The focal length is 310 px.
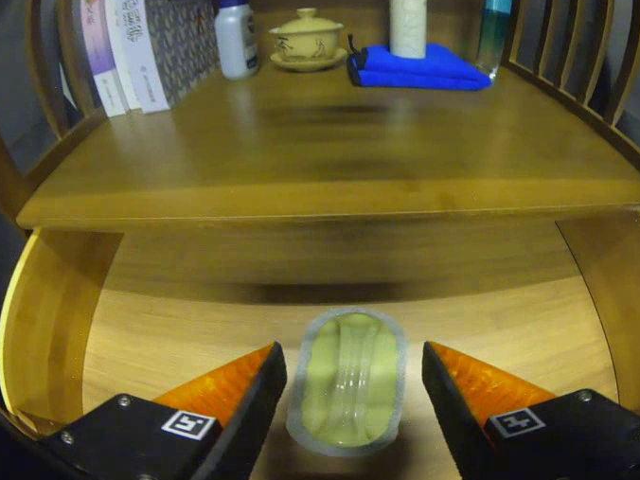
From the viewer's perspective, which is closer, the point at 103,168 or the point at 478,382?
the point at 478,382

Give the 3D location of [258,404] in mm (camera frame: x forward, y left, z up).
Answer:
(106, 26, -76)

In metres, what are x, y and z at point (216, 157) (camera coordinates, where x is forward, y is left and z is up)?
(0.187, 0.068, 0.059)

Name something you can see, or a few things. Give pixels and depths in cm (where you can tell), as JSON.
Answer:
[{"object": "teal bottle", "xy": [493, 28], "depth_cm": 23.2}, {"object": "countertop", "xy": [343, 150], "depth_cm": 18.2}, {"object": "white pump bottle", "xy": [407, 8], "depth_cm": 23.1}, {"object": "folded blue cloth", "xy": [420, 69], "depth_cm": 24.1}, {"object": "lidded yellow tea bowl", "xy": [306, 40], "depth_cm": 24.5}, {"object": "wooden drawer", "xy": [49, 320]}]

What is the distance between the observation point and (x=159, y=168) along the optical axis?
0.601 feet

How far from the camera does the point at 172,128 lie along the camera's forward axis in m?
0.221

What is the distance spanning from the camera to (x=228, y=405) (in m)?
0.095

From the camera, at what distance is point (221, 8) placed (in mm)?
212

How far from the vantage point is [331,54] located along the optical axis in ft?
0.891

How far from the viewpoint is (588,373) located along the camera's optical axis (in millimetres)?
163

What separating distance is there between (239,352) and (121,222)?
0.135m

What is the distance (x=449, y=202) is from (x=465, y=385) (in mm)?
101

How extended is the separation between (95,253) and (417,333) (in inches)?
11.70

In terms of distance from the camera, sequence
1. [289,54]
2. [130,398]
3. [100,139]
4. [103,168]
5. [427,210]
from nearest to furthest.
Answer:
[130,398]
[427,210]
[103,168]
[100,139]
[289,54]

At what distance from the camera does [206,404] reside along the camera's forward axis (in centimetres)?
9.4

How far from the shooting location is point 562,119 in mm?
209

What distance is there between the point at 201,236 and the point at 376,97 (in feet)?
0.710

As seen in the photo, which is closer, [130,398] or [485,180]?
[130,398]
